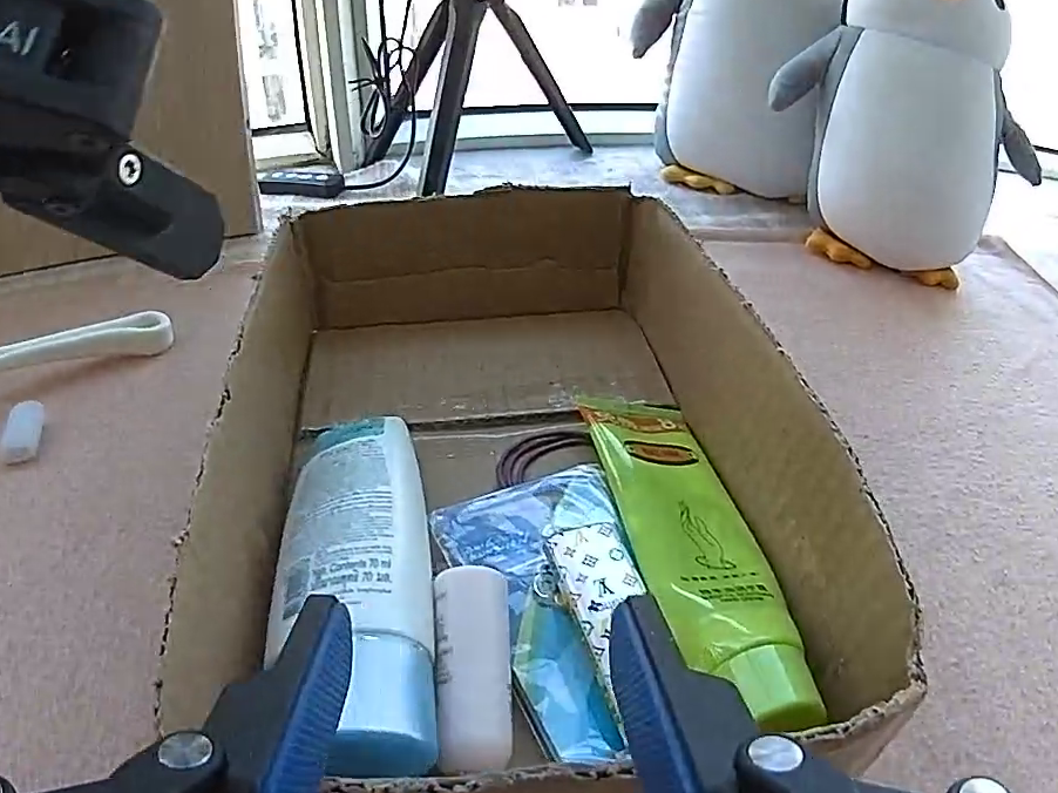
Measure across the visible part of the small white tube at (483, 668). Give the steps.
Physical span ≈ 1.8 cm
Edge pixels: (436, 670), (510, 668)
Apparent span = √((510 - 436)² + (670 - 668)²) = 74 px
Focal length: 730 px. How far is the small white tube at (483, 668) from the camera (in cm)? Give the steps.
Distance = focal length × physical span / apparent span = 730 × 1.8 / 74 = 17.8 cm
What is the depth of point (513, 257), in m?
0.336
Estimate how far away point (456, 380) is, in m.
0.308
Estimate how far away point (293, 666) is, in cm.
9.7
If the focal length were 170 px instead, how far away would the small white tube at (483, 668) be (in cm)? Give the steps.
Distance = focal length × physical span / apparent span = 170 × 1.8 / 74 = 4.1 cm
